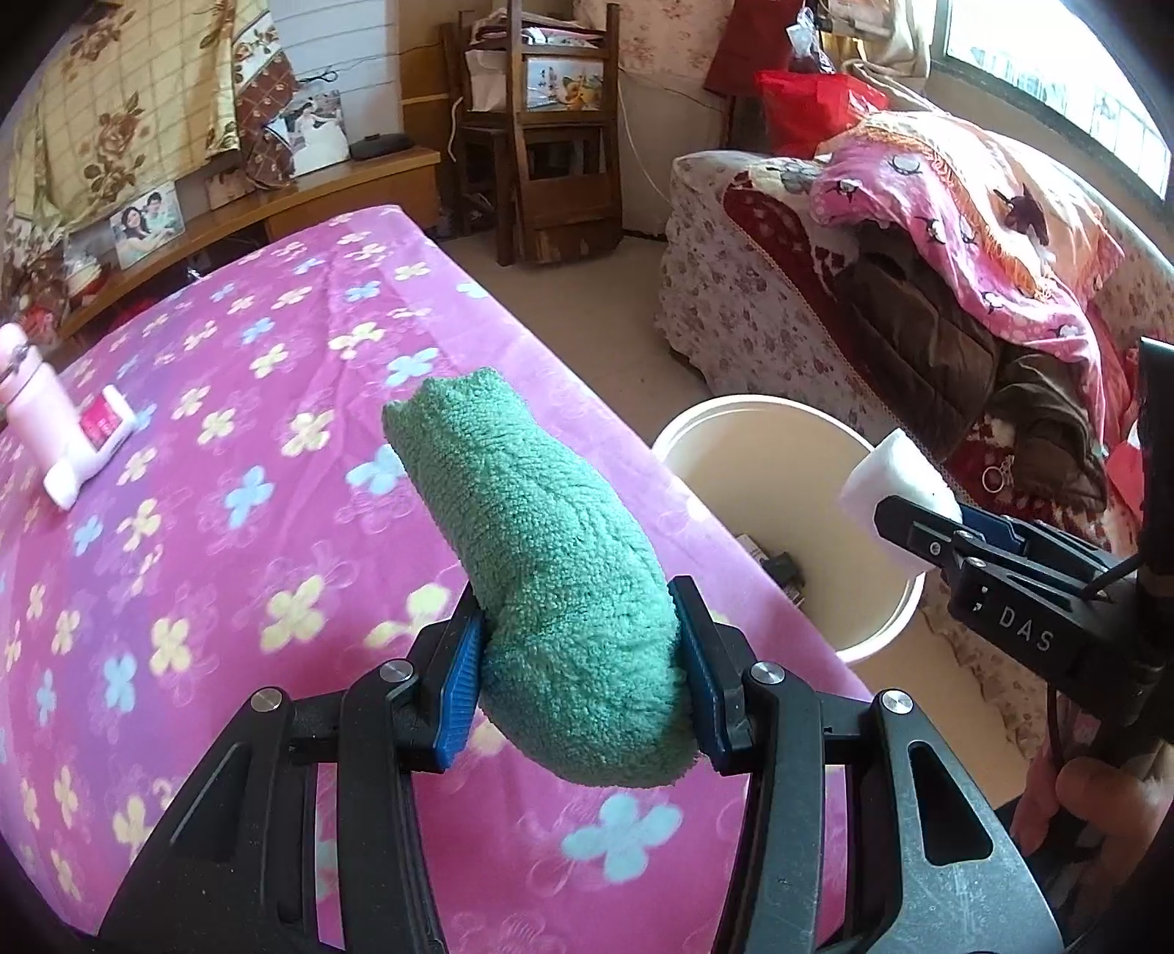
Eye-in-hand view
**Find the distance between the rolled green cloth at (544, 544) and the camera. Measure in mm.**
96

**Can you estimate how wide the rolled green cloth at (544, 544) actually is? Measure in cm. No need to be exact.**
4

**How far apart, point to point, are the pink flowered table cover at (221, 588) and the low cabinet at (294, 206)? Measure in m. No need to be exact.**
1.26

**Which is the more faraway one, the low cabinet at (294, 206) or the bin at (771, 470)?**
low cabinet

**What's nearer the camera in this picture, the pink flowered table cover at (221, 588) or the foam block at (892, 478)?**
foam block

